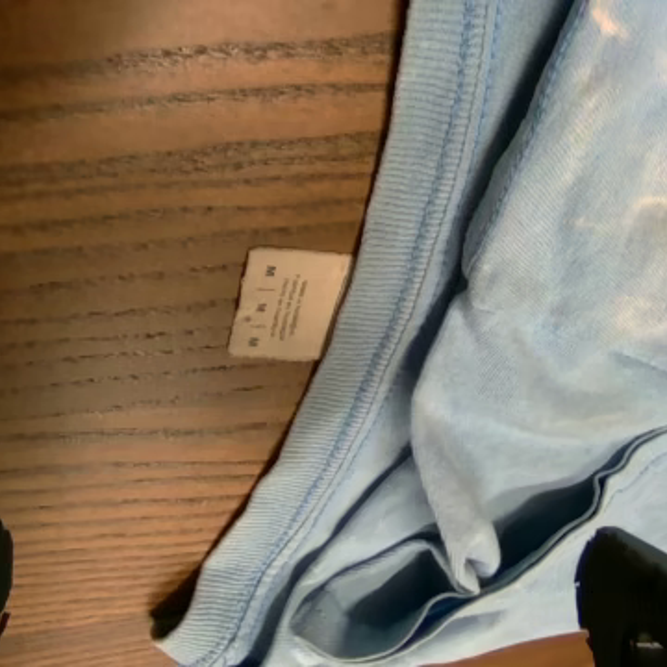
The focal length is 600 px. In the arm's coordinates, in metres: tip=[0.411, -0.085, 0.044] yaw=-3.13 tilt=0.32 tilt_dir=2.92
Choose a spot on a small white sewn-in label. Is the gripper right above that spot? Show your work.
Small white sewn-in label: pixel (293, 278)
Spot straight below the gripper: (223, 370)
Offset right in the picture ≈ 0.016 m
Offset up in the picture ≈ 0.021 m
Picture right, in the arm's axes = (cos(yaw), sin(yaw)) = (cos(-3.13), sin(-3.13)) = (-1.000, -0.012)
Picture up, in the arm's axes = (-sin(yaw), cos(yaw)) = (0.012, -1.000)
Move = offset right * picture right + offset up * picture up = 0.016 * (-1.000, -0.012) + 0.021 * (0.012, -1.000) = (-0.016, -0.021) m
Target = tip + move = (0.411, -0.085) + (-0.016, -0.021) = (0.395, -0.106) m
Length of the move = sqrt((-0.016)^2 + (-0.021)^2) = 0.026 m
Lined up (within 0.02 m)? 0.026 >= 0.02, so no
